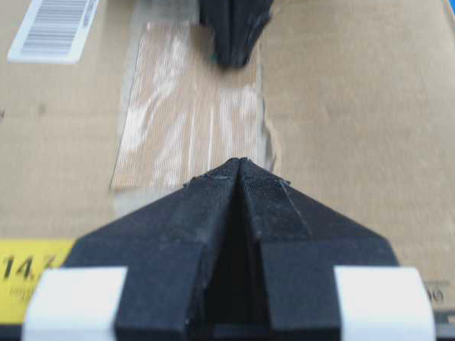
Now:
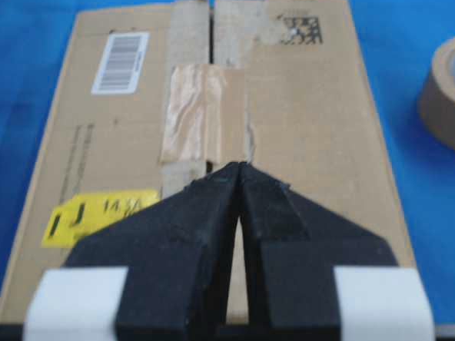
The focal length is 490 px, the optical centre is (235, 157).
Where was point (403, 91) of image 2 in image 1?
out of view
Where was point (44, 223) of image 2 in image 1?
out of view
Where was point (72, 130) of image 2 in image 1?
out of view
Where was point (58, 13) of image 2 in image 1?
out of view
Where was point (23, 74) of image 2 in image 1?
out of view
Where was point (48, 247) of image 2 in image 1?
out of view
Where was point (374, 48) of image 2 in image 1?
out of view
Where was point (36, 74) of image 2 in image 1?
out of view
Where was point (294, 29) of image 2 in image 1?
out of view
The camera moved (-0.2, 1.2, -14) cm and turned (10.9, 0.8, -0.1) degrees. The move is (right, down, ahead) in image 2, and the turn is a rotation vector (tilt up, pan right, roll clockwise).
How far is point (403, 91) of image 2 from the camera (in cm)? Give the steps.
Match in image 1: out of view, so can't triangulate
Estimated depth ≈ 45.1 cm
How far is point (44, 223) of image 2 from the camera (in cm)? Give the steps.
Match in image 1: out of view, so can't triangulate
Estimated depth ≈ 24.1 cm
